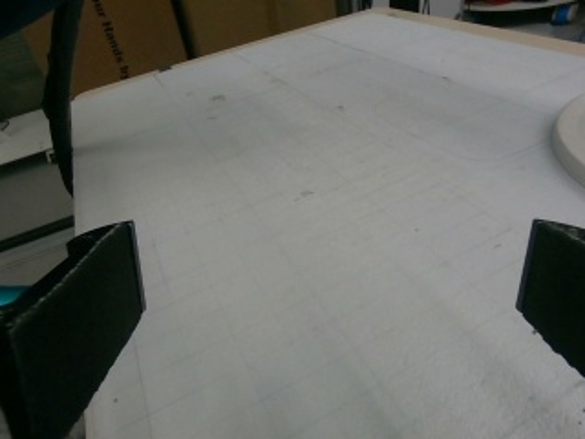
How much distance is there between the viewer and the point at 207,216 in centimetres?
28.5

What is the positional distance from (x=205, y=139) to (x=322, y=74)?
0.18 metres

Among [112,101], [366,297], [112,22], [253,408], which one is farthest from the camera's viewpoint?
[112,22]

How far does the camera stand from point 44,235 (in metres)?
1.40

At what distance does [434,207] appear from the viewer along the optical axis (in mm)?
256

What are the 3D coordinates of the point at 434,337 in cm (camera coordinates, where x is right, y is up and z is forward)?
(6.5, -5.4, 18.4)

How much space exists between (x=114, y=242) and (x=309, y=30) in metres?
0.65

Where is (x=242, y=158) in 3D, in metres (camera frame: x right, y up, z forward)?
(-0.044, 0.053, 0.345)

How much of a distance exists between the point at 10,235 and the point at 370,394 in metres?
1.67

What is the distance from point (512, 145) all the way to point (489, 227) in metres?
0.10

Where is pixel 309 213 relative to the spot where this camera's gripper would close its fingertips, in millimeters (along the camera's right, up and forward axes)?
(5, 11, 159)

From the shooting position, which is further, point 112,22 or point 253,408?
point 112,22

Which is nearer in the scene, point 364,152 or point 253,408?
point 253,408

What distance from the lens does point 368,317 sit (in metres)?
0.20

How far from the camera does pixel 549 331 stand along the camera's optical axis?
8.0 cm

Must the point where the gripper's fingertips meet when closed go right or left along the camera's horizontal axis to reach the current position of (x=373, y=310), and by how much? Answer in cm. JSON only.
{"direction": "right", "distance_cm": 3.4}

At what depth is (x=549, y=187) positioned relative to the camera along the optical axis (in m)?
0.25

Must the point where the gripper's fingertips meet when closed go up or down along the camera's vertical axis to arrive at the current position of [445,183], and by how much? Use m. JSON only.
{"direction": "up", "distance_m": 0.031}

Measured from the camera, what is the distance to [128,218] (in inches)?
11.78

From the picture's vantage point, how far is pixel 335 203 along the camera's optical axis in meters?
0.27

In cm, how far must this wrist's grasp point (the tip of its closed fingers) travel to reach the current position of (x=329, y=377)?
9.1

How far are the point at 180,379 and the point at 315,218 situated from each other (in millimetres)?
129

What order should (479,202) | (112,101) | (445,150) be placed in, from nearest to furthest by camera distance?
(479,202), (445,150), (112,101)

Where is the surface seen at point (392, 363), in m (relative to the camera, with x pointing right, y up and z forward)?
(0.044, -0.064, 0.178)

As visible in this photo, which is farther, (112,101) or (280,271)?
(112,101)

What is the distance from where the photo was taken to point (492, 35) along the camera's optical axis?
19.37 inches

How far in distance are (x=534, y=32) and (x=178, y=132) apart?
2.44 m
